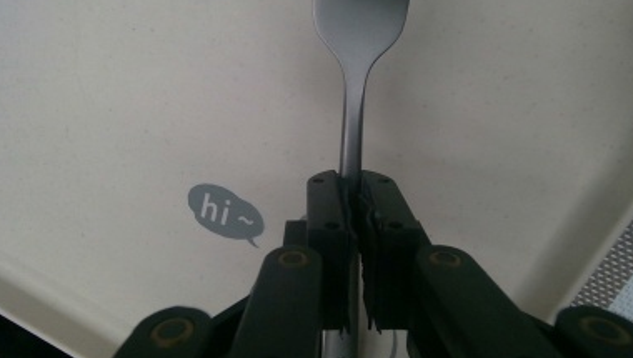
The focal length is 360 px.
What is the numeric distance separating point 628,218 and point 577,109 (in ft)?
0.13

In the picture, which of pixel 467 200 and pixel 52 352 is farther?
pixel 52 352

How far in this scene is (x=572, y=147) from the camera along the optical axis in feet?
0.37

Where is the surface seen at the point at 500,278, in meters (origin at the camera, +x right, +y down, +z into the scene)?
(0.064, 0.035, 0.124)

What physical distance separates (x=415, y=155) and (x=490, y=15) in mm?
49

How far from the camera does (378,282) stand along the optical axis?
77 millimetres

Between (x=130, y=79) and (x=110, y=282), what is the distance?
8.8 cm

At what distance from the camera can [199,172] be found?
0.14 metres

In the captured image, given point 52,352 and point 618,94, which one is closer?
point 618,94

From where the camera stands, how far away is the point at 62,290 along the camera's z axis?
163 millimetres

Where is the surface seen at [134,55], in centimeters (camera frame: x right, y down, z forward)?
(-7.0, -4.7, 13.8)

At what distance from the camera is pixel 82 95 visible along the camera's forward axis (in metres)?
0.14

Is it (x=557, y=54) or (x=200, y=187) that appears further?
(x=200, y=187)

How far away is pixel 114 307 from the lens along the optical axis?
16.0cm

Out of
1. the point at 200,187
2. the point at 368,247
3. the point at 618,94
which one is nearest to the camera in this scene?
the point at 368,247

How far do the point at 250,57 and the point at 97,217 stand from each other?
0.10 metres

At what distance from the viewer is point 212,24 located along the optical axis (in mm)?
130

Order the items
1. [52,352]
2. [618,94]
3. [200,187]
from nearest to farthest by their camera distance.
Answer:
1. [618,94]
2. [200,187]
3. [52,352]

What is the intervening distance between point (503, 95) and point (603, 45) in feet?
0.10

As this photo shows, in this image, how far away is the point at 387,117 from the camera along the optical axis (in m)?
0.12

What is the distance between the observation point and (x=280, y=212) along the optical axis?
137 mm

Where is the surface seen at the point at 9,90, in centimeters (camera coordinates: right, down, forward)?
(-13.0, -3.7, 15.2)

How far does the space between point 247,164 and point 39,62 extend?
0.10 meters
